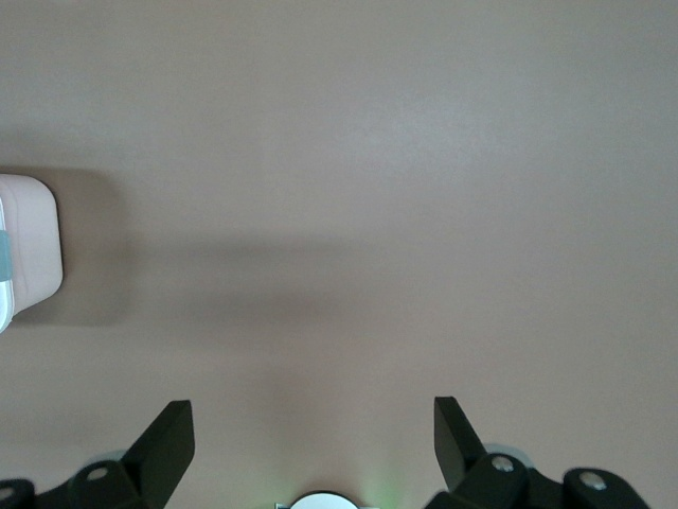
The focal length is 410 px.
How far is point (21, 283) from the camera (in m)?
0.549
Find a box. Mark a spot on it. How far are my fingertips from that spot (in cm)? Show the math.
Where the fingertips would meet: pixel (314, 405), depth ≈ 16.4 cm
Box: pixel (31, 249), depth ≈ 56.5 cm
Ahead = object depth - fingertip depth = 56.5 - 16.4 = 40.1 cm
Right of the fingertips ≈ -42.1 cm
Down from the fingertips ≈ -6.9 cm
Straight-line distance = √(ahead² + right² + down²) = √(40.1² + (-42.1)² + (-6.9)²) = 58.5 cm
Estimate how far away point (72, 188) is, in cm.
63.9
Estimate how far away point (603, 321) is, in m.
0.640
